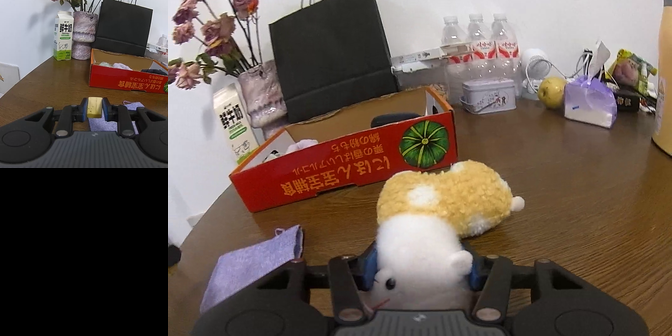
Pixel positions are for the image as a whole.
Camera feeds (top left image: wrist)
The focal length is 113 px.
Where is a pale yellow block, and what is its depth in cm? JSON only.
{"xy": [94, 105], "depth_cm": 12.6}
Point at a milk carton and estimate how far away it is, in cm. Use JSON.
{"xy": [63, 35], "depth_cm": 46.7}
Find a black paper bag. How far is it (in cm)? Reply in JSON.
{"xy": [124, 28], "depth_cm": 48.6}
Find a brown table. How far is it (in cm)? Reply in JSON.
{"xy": [43, 89], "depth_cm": 27.9}
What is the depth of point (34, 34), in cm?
62.2
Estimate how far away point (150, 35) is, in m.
0.591
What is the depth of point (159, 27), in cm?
56.4
